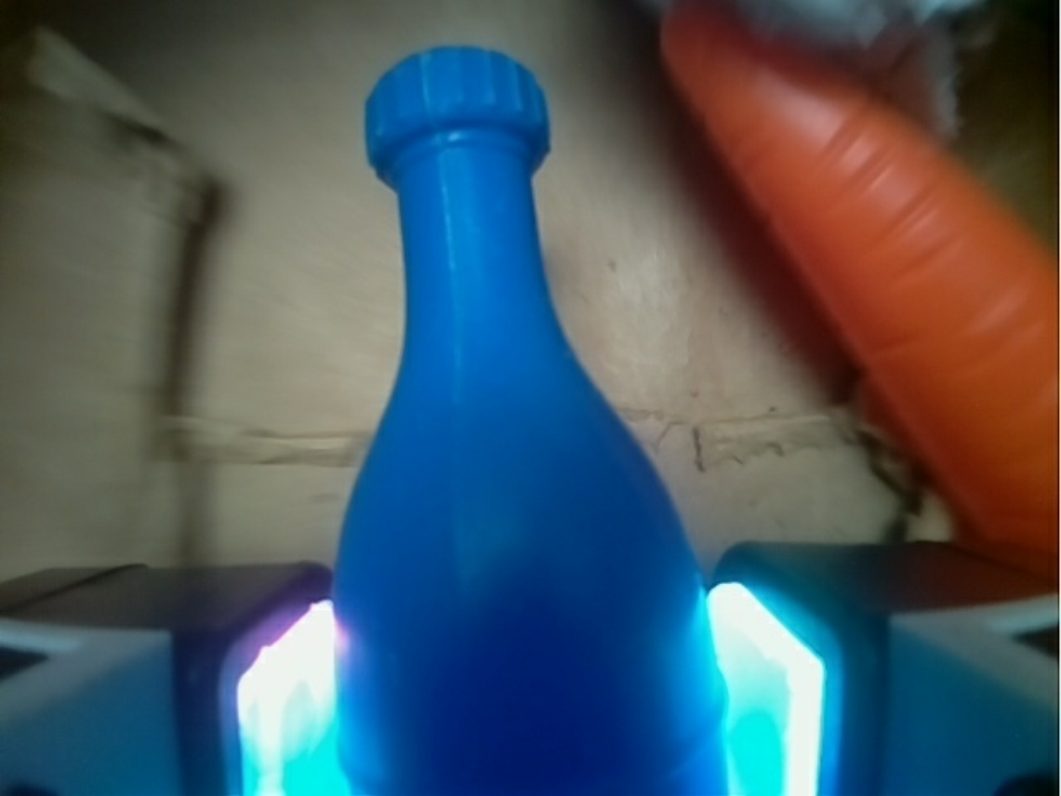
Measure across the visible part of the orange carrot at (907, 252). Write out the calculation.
True span ≈ 2.2 cm
Edge pixels: (822, 308), (992, 198)
Span in the image = sqrt((992 - 822)^2 + (308 - 198)^2) = 202 px
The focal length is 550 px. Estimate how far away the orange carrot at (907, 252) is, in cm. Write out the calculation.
Distance from the camera = focal length * true span / span in the image = 550 * 2.2 / 202 = 6.0 cm
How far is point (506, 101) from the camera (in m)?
0.054
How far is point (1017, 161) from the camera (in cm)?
7.6
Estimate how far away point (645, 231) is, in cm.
8.0
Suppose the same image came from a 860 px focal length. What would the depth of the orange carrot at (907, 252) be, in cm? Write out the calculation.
Distance from the camera = focal length * true span / span in the image = 860 * 2.2 / 202 = 9.4 cm
